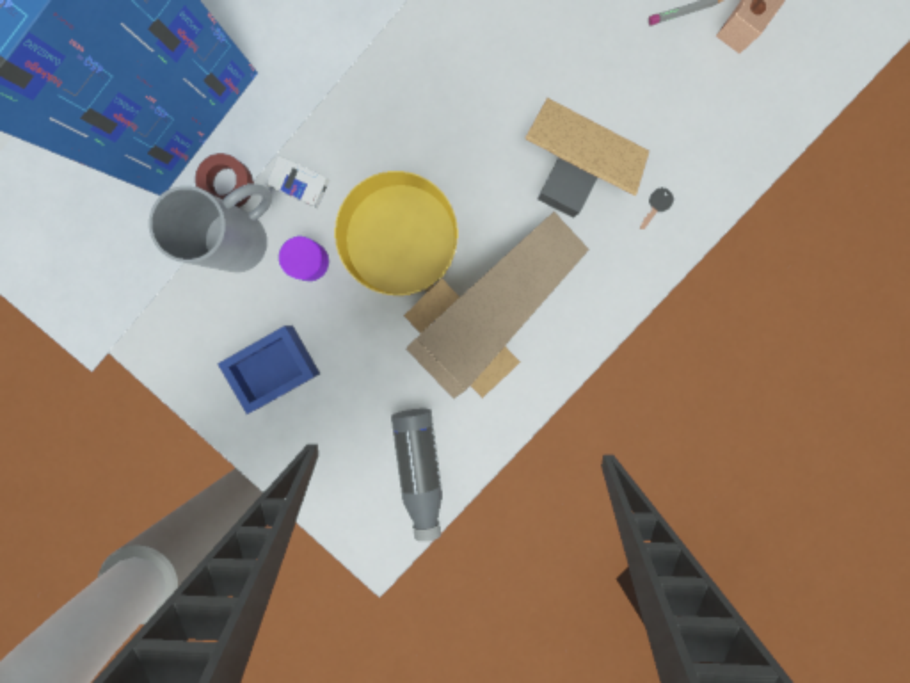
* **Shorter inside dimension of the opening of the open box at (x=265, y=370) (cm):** 4.5cm
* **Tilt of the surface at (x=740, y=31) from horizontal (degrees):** 89°
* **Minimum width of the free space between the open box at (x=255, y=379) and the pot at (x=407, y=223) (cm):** 9.1cm
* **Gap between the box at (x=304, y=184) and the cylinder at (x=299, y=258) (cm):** 3.6cm
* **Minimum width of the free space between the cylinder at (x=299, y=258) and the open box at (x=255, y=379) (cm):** 5.1cm
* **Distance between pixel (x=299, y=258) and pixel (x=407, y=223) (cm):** 12.2cm
